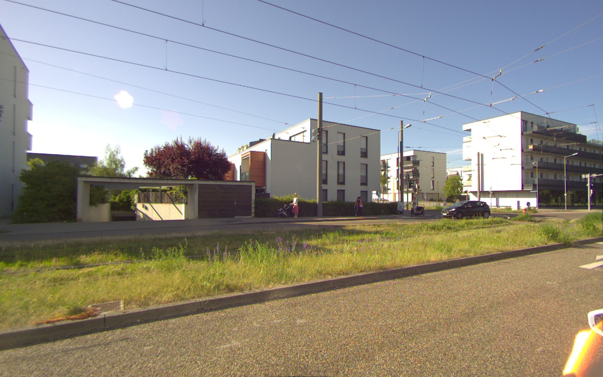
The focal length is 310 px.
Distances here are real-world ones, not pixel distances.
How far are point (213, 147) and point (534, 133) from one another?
184 feet

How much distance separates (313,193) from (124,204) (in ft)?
78.0

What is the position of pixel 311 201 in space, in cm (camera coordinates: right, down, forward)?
(66, 82, 2572)

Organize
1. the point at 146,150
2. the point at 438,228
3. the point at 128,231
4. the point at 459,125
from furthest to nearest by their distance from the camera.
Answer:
the point at 459,125 → the point at 146,150 → the point at 438,228 → the point at 128,231

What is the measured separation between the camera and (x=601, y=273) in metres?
6.01

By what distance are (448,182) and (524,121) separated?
17481 mm

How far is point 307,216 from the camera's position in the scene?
23.1 m

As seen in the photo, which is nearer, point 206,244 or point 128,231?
point 206,244

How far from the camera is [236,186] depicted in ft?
74.1

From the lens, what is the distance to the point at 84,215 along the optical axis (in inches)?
769

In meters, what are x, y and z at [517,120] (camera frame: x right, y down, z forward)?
(37.37, -11.81, 54.12)

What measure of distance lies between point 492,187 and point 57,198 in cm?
6362

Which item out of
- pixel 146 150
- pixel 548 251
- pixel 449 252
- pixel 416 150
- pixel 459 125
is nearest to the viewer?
pixel 449 252

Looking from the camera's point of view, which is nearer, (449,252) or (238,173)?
(449,252)

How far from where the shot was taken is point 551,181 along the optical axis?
59.3 m

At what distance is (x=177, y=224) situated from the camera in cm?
1704

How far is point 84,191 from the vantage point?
19.7m

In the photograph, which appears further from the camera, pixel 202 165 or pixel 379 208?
pixel 379 208

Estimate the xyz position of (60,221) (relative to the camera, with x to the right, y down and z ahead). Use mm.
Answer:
(-12892, 1581, 16404)

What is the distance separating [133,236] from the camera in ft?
35.4

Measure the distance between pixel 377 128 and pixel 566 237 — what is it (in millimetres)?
26435

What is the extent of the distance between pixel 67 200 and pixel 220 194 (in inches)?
353

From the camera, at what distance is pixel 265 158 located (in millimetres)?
28685
